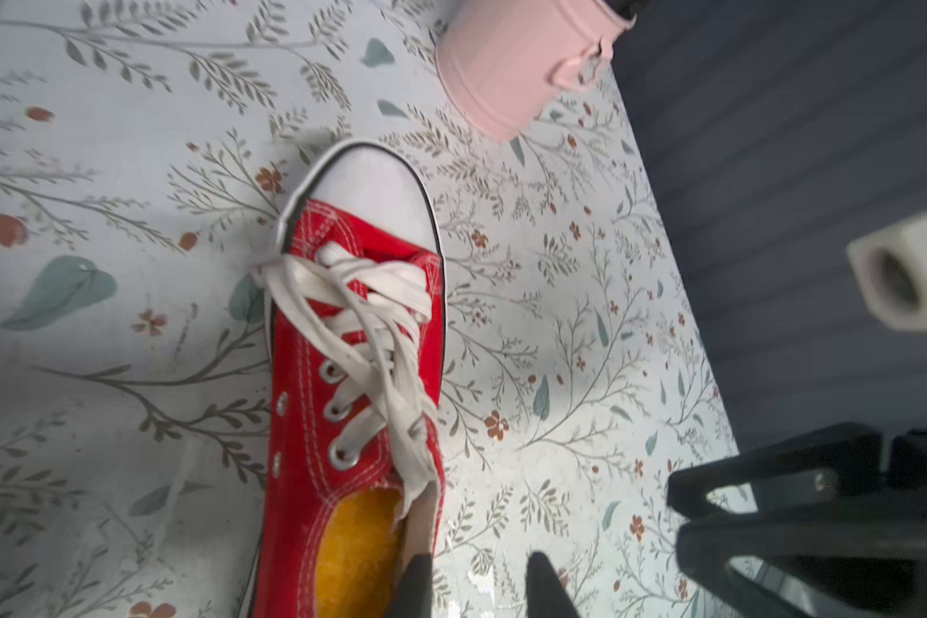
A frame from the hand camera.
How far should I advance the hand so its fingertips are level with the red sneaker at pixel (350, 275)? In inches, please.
3.3
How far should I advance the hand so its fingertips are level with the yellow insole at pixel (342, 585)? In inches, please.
0.8
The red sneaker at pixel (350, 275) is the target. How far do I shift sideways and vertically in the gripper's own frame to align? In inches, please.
left by 1.9, then up by 1.7
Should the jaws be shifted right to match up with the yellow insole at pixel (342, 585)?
No
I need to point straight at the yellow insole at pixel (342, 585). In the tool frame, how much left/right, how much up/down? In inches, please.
left by 1.7, then down by 1.4
